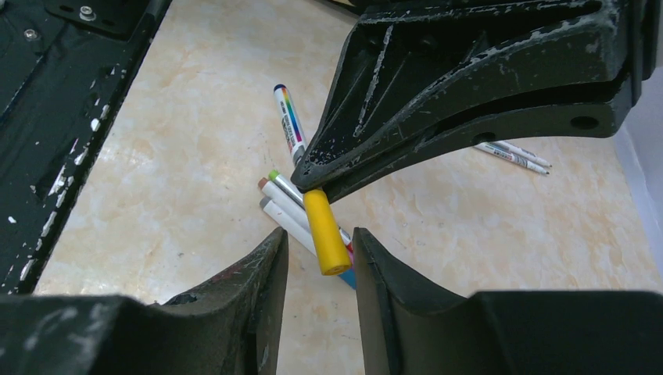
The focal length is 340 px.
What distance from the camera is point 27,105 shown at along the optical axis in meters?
0.274

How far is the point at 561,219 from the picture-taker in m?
0.447

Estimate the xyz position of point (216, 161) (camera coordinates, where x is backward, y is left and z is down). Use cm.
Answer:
(-31.5, 10.7, -2.7)

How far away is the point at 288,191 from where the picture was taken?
31.7cm

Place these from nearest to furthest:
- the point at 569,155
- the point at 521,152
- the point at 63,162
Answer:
the point at 63,162, the point at 521,152, the point at 569,155

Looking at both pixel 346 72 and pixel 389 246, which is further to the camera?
pixel 389 246

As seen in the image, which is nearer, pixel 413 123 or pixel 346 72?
pixel 413 123

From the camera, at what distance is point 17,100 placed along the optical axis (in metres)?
0.272

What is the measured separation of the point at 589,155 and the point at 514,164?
18.1 centimetres

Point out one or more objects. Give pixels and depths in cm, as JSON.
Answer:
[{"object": "yellow cap", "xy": [326, 232], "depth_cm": 13.5}]

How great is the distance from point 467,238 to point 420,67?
0.290 meters

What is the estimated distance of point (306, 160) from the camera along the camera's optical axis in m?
0.154

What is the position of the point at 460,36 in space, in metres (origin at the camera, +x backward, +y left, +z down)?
(-0.119, -0.046, -0.055)

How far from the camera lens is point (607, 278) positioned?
432 mm

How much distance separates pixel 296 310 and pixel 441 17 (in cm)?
24.2

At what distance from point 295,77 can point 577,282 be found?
16.58 inches

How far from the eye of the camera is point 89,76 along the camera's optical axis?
0.997 feet

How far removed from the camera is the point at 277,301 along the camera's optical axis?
0.108 metres
